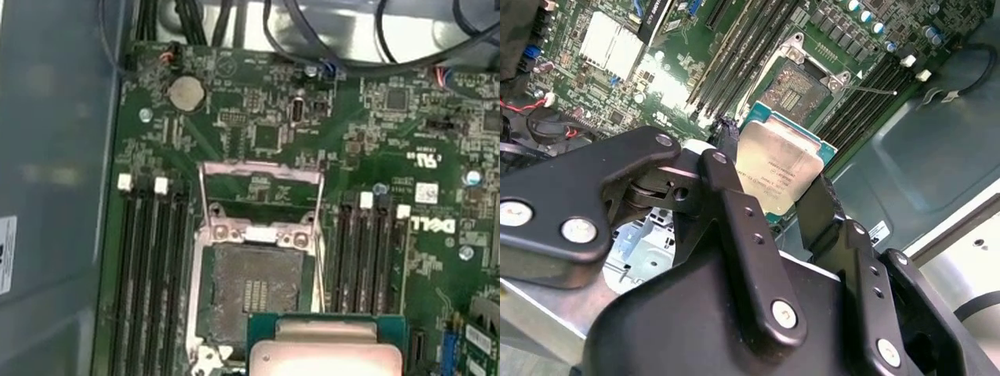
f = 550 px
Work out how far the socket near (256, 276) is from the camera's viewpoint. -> 317 mm.
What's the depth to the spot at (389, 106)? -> 315 mm.
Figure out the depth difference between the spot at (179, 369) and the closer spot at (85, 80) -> 48 mm.
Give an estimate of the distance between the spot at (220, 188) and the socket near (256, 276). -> 55 mm.
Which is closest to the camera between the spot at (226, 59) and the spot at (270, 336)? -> The spot at (270, 336).
